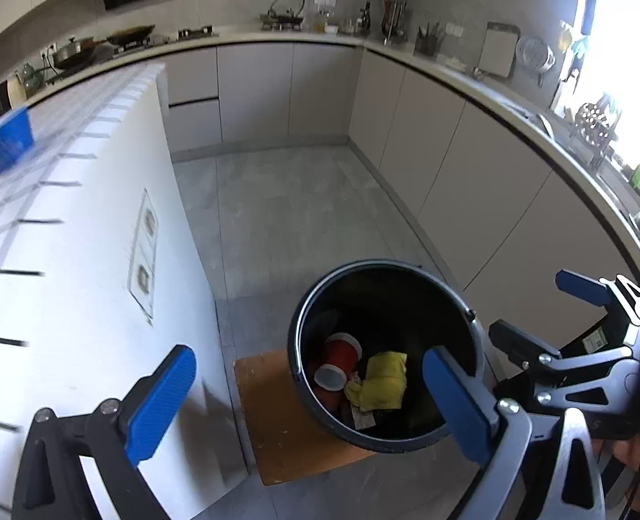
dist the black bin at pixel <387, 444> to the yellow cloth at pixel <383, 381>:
196 mm
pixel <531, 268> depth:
715 mm
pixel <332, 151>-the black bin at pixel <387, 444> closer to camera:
the black bin at pixel <387, 444>
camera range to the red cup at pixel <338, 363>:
406 mm
